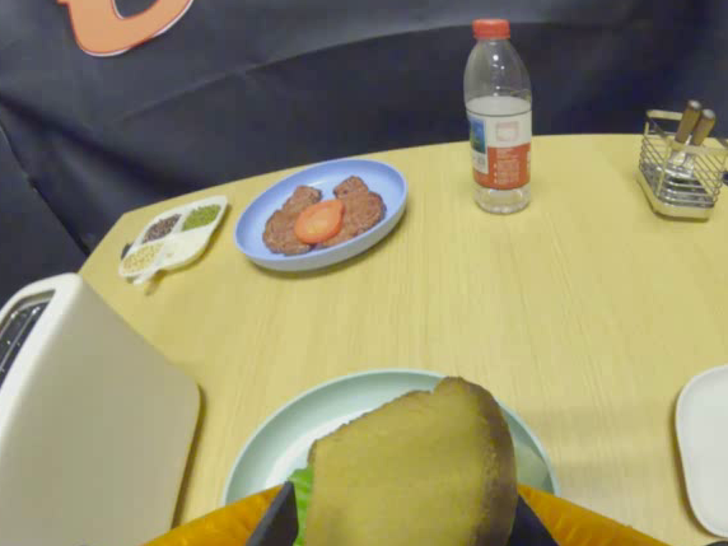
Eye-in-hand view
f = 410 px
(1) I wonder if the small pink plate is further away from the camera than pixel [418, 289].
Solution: I'd need a view that shows the small pink plate, and this one doesn't.
(2) Work out how far the pale green plate seen at [267, 458] is from the camera's viewpoint. Reply in plain English.
Solution: From the lens, the pale green plate seen at [267, 458] is about 0.245m away.
(3) Give me the depth of the toaster. Reply in plain English.
Solution: The depth of the toaster is 0.165m.
